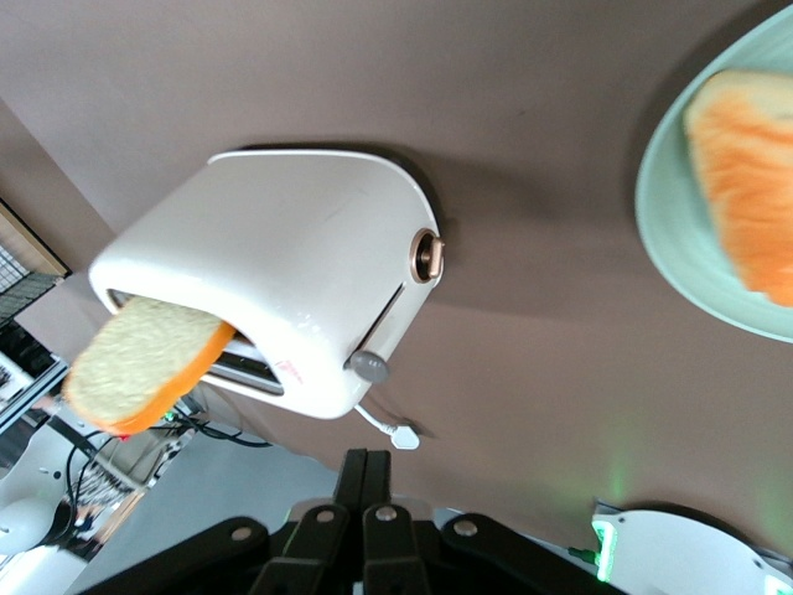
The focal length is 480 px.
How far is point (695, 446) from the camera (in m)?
0.42
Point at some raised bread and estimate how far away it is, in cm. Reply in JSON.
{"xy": [136, 366], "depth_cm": 30.3}
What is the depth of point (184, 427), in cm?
108.0
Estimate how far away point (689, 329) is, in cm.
33.6
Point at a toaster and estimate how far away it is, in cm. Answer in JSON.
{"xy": [273, 248], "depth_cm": 28.1}
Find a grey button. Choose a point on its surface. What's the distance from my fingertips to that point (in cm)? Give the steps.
Where the fingertips would meet: pixel (371, 462), depth ≈ 15.5 cm
Grey button: pixel (368, 365), depth ≈ 27.3 cm
Forward = object depth - fingertip depth = 27.3 - 15.5 = 11.8 cm
Right of the fingertips ≈ -0.9 cm
Down from the fingertips ≈ -1.5 cm
Total distance = √(forward² + right² + down²) = √(11.8² + (-0.9)² + (-1.5)²) = 11.9 cm
